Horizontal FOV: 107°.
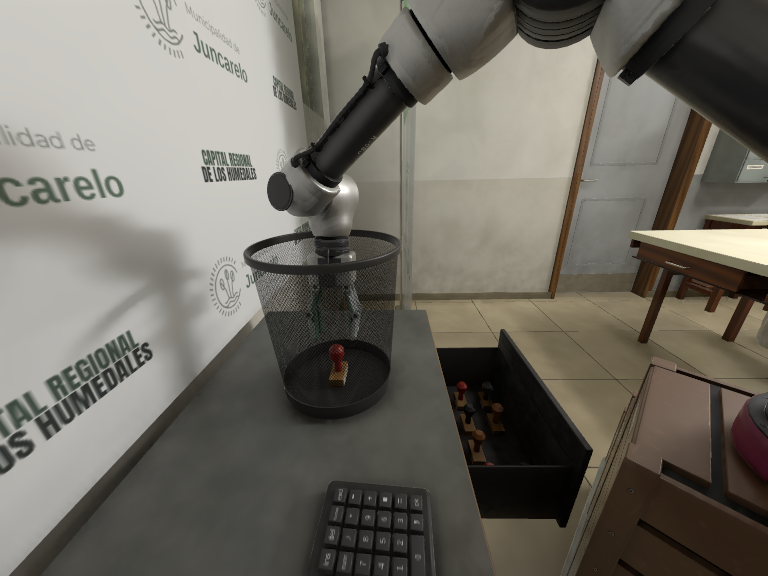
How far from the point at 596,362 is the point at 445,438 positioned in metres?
1.86

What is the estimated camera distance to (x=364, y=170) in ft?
7.64

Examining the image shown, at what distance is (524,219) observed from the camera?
8.048ft

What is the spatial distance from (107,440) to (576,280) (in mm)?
3292

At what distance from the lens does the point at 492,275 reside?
2649 millimetres

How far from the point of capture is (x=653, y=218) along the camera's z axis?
254.6cm

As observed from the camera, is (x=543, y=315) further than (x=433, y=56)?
Yes

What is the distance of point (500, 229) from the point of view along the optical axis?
248.9cm

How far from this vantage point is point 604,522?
348mm

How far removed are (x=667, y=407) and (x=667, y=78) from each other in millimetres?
386

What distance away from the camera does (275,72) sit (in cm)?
101.6

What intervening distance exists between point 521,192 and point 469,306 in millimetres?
1054

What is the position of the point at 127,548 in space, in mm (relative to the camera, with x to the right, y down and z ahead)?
(-300, 304, 333)

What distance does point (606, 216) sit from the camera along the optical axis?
2546mm

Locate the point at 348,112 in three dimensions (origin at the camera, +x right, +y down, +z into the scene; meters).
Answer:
(-0.042, -0.209, 0.339)

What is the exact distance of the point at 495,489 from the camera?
0.55 metres

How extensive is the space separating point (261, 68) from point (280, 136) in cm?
20.3

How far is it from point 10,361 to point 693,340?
3.12 m

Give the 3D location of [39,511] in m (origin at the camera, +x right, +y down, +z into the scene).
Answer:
(-0.390, 0.253, 0.323)

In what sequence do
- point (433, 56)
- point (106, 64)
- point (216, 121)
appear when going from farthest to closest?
point (216, 121)
point (106, 64)
point (433, 56)

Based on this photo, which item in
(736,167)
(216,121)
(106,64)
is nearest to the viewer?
(106,64)

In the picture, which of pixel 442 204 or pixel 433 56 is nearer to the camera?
pixel 433 56

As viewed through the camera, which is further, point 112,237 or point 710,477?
point 112,237
